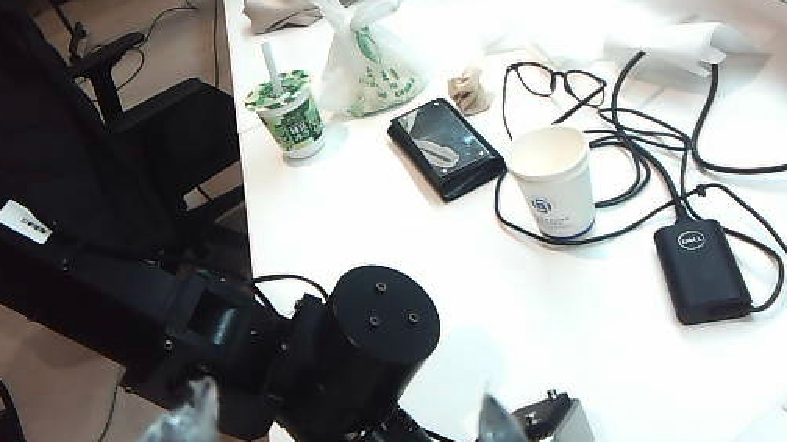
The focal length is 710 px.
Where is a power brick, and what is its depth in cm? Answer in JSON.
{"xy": [701, 270], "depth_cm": 55.7}
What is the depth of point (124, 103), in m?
3.355
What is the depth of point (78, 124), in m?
1.539
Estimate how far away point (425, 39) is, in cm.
111.6
